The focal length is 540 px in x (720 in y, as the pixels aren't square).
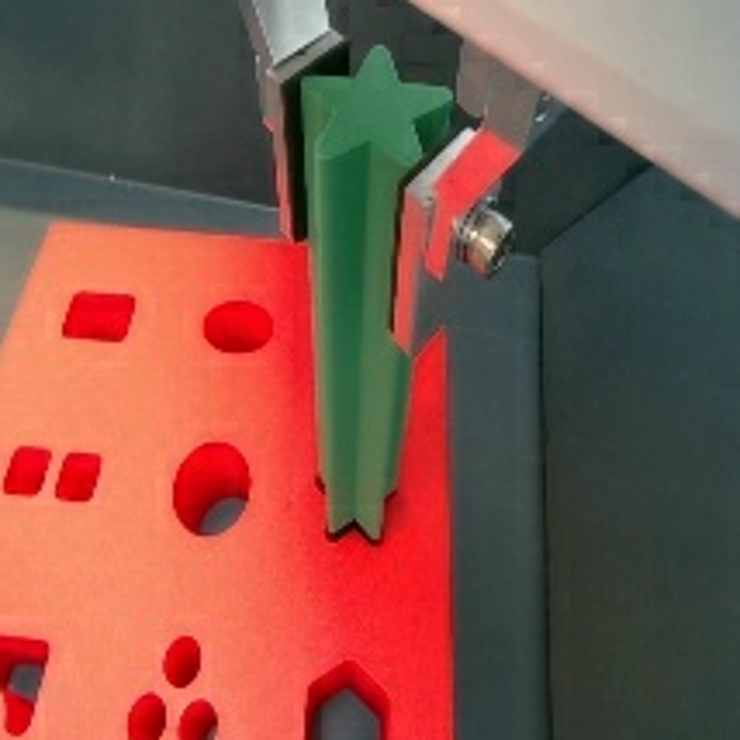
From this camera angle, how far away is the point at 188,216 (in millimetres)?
378

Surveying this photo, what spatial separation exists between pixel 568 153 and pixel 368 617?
0.794ft

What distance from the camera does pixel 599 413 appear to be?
29.6 cm

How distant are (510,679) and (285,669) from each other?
11.6cm

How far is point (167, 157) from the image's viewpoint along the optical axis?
0.376 m

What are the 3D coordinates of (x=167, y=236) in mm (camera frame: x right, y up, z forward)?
(-117, 58, 305)

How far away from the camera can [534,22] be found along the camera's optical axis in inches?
2.82

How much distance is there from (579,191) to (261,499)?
0.814ft

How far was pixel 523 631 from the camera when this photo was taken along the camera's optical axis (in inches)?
10.84

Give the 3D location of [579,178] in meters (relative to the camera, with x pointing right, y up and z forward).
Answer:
(0.131, 0.090, 0.344)

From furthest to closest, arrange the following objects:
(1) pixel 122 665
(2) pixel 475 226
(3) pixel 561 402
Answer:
(3) pixel 561 402 → (1) pixel 122 665 → (2) pixel 475 226

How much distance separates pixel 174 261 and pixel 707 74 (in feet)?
0.910

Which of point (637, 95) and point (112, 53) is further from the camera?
point (112, 53)

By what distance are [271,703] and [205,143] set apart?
27.9cm

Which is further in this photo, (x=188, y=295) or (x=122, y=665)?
(x=188, y=295)

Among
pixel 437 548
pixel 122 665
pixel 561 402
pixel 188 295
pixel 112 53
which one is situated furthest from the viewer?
pixel 112 53

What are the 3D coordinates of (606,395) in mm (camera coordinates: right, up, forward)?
(127, -10, 297)

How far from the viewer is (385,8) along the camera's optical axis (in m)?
0.300

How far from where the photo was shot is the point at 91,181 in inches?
15.22

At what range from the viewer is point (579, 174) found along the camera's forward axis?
342 millimetres

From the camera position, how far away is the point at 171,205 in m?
0.381

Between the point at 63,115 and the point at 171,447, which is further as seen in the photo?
the point at 63,115

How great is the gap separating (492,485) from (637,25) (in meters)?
0.257
